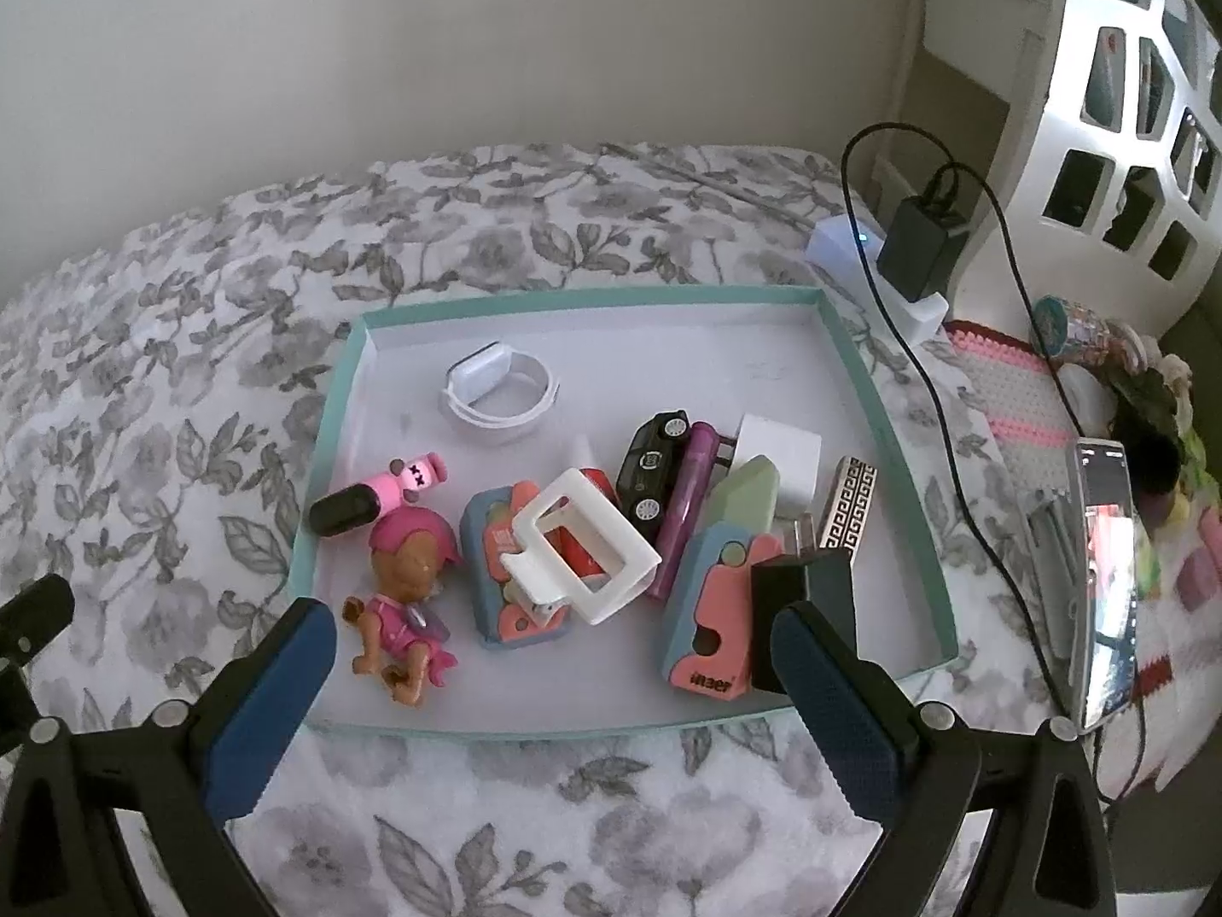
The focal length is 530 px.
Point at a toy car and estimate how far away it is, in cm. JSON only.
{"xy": [654, 464], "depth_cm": 22.5}
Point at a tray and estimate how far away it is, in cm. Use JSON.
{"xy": [886, 441], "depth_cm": 23.6}
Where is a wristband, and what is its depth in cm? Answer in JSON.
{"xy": [499, 394], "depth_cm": 29.2}
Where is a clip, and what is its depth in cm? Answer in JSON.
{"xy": [582, 544], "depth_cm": 19.9}
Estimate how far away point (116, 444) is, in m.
0.305
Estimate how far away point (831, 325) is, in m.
0.283
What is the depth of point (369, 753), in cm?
19.4
